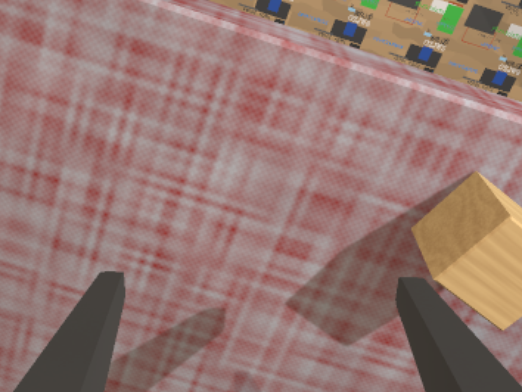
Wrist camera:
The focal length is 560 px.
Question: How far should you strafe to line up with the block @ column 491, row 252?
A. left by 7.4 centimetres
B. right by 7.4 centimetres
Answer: B

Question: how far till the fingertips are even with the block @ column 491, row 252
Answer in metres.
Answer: 0.007 metres

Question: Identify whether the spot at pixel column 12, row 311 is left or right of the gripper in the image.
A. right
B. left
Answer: B

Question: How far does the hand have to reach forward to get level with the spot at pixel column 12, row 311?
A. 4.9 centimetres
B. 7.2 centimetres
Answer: A

